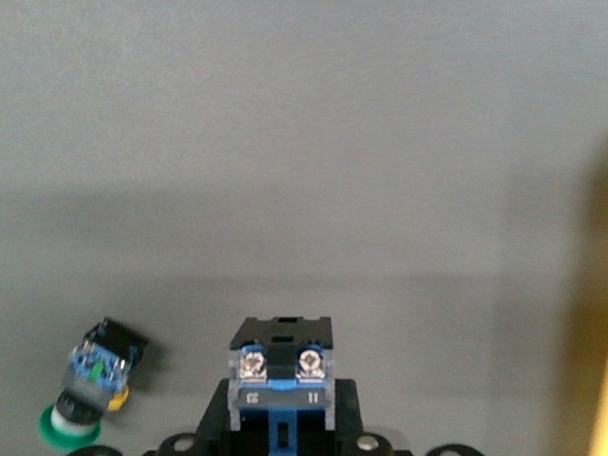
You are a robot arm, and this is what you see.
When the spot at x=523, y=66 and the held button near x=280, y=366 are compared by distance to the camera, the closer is the held button near x=280, y=366.
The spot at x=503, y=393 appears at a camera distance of 30 cm.
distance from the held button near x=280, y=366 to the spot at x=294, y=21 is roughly 19 cm
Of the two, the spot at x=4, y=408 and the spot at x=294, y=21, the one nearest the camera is the spot at x=294, y=21.
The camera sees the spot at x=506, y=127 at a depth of 25 cm.
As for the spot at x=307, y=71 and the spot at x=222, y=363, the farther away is the spot at x=222, y=363.
